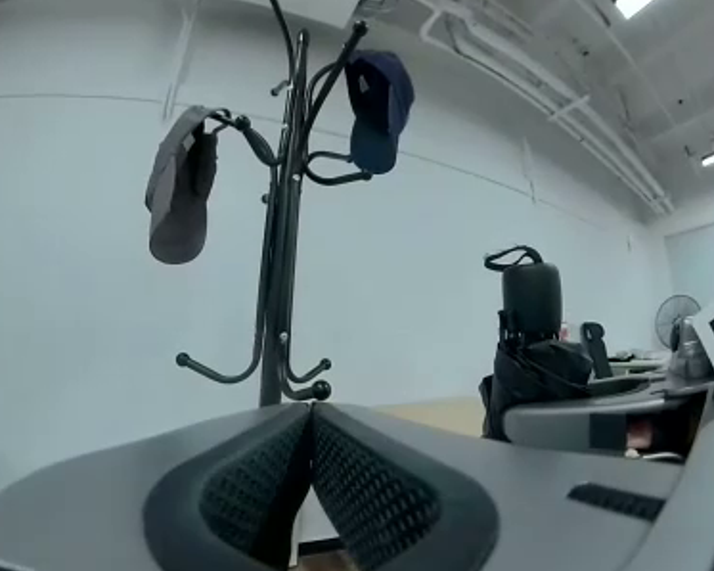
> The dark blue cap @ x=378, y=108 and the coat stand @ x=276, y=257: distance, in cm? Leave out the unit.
39.1
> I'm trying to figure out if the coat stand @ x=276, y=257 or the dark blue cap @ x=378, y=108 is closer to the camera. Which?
coat stand
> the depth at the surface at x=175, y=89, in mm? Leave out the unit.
1138
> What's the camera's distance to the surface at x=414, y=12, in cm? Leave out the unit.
171.4
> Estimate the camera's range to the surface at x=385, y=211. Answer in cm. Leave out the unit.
159.3
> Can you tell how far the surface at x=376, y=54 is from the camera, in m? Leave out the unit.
0.486
